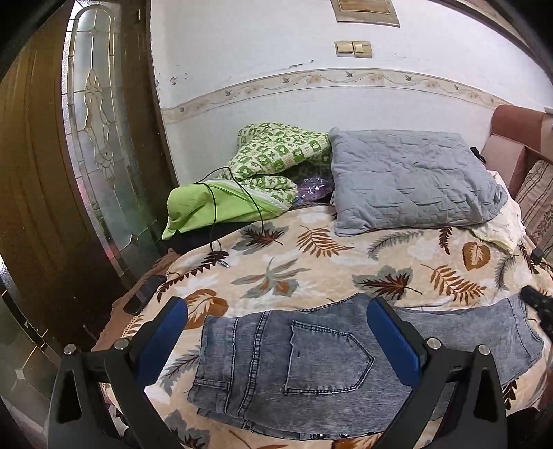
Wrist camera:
How far into the scene is the jeans located at (297, 366), counting from the camera? Tell me briefly. Answer: Looks like 24.3 centimeters.
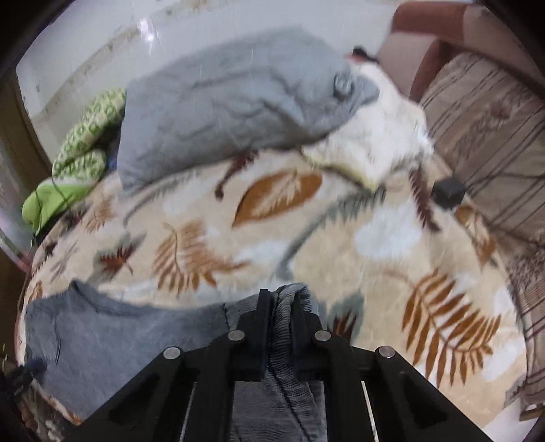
How far into the scene is the small black box located at (449, 194), counting from the camera? Tell me briefly. Answer: Looks like 24.3 centimeters.
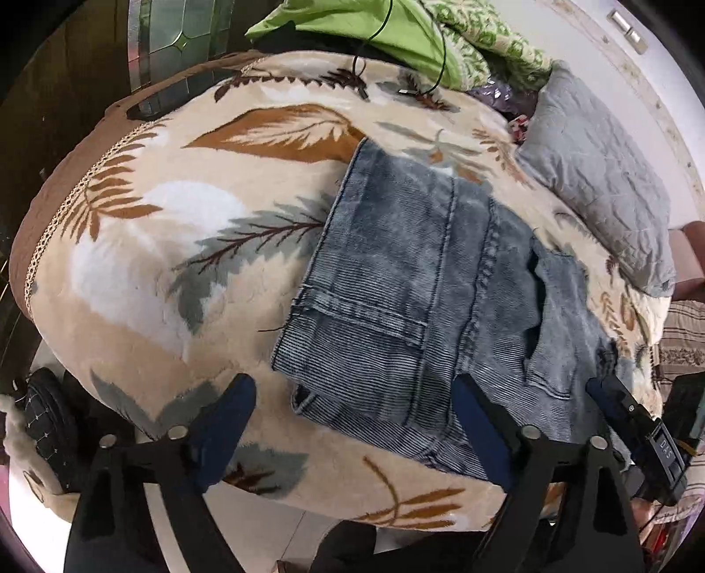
How far into the scene is the folded pants located at (419, 300), counting from the camera? Tell me briefly. Answer: Looks like 13.6 centimeters.
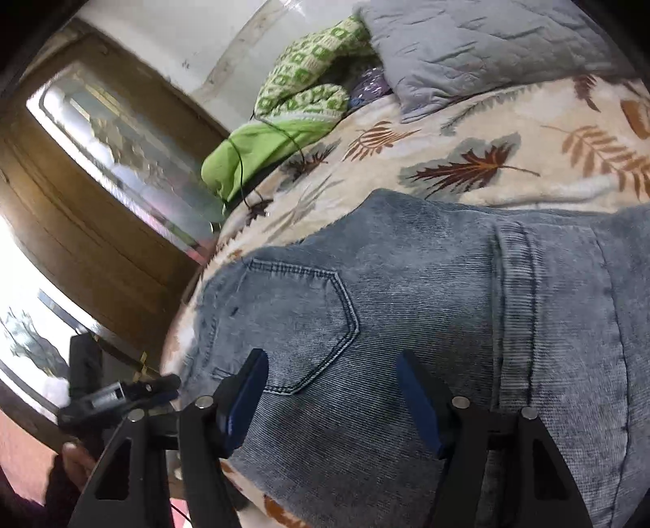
How far into the scene is the green-patterned knit located at (308, 81), counting from the camera? Tell me briefly. Answer: Looks like 45.9 centimeters.
